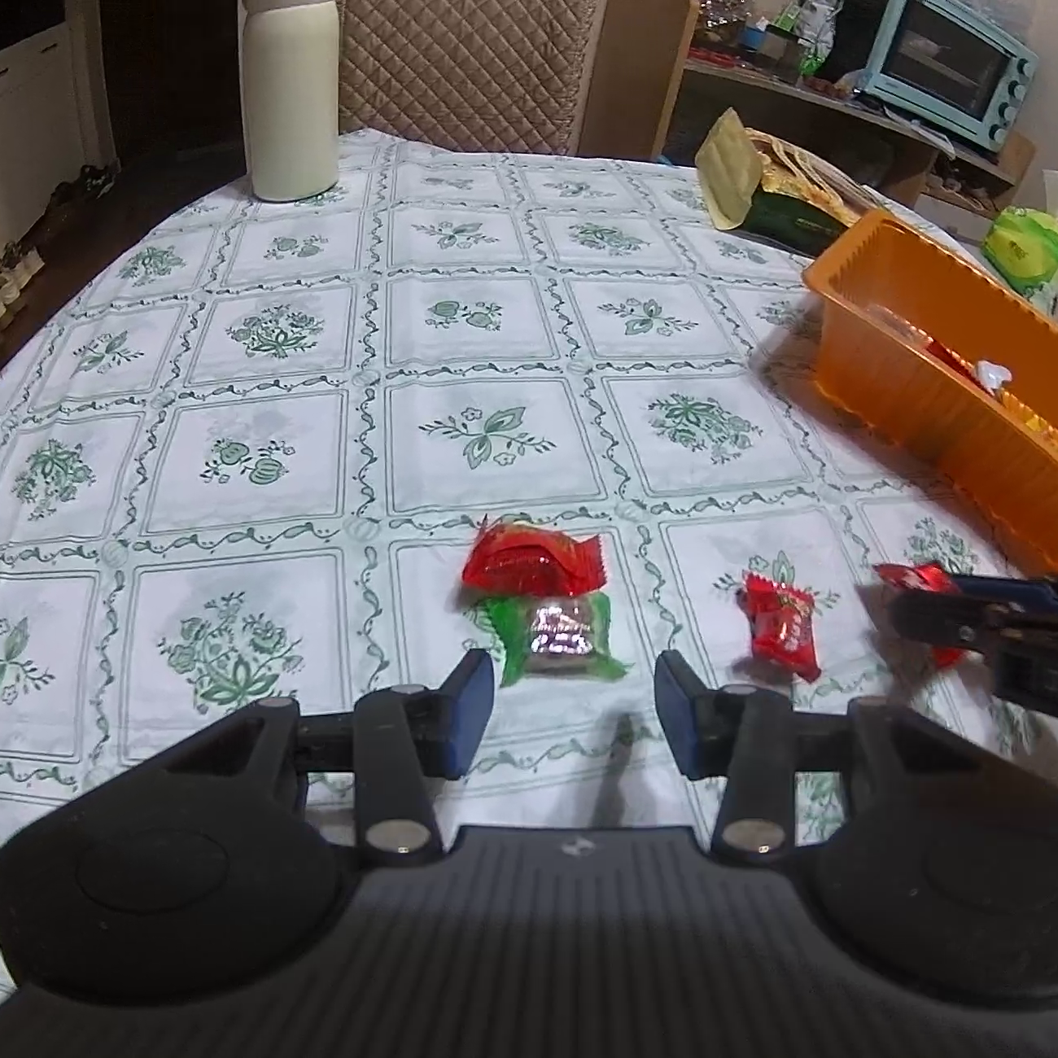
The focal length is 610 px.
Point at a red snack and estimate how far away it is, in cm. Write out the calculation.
Pixel: (513, 560)
Edges: (468, 558), (602, 561)
Size in the image = √((602 − 468)² + (561 − 558)²) = 134 px
Actual size ≈ 4.5 cm
Depth = focal length × actual size / size in the image = 610 × 4.5 / 134 = 20.5 cm
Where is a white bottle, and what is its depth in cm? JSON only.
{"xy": [288, 38], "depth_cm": 26.2}
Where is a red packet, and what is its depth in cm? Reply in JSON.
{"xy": [925, 578], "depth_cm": 20.5}
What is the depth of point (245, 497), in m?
0.21
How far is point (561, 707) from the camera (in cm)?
18.6
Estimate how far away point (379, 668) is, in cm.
18.3
